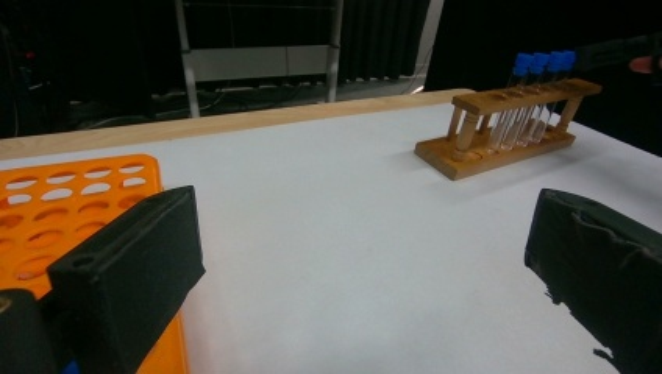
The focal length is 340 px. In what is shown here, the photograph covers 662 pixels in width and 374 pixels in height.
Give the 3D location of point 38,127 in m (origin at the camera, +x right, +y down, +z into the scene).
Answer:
(-1.051, -0.220, 1.207)

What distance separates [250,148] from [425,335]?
0.274 metres

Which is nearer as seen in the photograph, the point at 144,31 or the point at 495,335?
the point at 495,335

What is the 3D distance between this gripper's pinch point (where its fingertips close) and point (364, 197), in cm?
22.3

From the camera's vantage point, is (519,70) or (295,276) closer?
(295,276)

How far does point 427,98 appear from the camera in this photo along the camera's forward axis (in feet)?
2.120

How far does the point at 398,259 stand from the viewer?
0.269 m

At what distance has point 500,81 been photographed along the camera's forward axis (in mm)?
1242

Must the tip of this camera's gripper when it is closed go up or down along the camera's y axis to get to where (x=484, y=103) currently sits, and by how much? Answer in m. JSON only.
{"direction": "up", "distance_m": 0.092}

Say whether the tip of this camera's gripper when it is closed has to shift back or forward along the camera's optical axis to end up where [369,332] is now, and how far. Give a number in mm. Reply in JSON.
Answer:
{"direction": "forward", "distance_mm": 101}

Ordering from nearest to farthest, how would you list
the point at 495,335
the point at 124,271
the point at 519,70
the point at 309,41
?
the point at 124,271
the point at 495,335
the point at 519,70
the point at 309,41

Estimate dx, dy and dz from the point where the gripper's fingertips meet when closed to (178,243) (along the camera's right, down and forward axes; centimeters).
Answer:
(-4.5, 0.5, -3.6)

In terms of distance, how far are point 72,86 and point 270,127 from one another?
1793 millimetres

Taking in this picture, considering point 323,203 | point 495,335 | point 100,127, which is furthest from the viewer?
point 100,127

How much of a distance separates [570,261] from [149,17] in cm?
215.4

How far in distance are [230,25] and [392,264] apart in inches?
74.34

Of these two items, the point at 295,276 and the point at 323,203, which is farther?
the point at 323,203

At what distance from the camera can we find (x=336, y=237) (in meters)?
0.285

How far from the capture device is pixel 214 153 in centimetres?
37.9

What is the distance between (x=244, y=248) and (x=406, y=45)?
8.715ft

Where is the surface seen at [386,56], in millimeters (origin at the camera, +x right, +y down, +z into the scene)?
(413, -982, 2531)

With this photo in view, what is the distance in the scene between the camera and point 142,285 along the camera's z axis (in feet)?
0.215

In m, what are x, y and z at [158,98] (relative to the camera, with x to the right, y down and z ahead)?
(-1.024, -0.529, 2.001)

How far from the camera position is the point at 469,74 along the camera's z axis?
1378 millimetres

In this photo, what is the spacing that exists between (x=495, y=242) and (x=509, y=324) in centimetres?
8.5

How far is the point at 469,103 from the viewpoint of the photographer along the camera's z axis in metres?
0.335

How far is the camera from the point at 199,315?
214 mm
